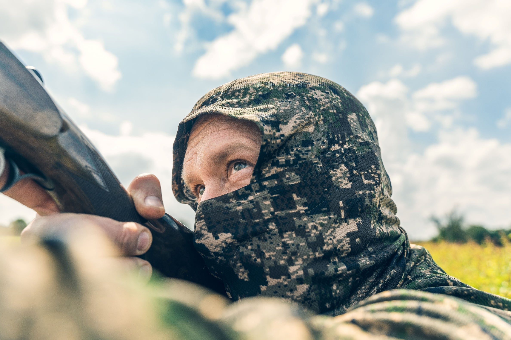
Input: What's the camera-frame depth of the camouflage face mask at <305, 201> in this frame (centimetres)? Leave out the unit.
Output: 44.9
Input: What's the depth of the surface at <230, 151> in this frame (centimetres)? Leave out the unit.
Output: 49.3
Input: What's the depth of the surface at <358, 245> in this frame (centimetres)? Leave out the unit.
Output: 45.0
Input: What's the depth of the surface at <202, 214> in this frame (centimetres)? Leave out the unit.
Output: 46.6
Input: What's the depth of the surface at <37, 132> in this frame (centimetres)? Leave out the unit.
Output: 33.9
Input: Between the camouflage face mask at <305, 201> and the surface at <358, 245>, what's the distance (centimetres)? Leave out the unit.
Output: 8.6
